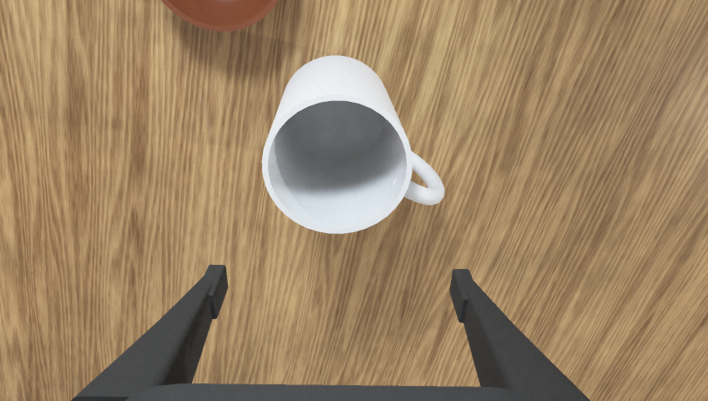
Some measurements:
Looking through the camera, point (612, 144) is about 35.7 cm away.
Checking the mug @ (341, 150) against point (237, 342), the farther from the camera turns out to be point (237, 342).
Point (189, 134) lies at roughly 33.9 cm from the camera.
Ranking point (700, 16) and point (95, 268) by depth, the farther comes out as point (95, 268).
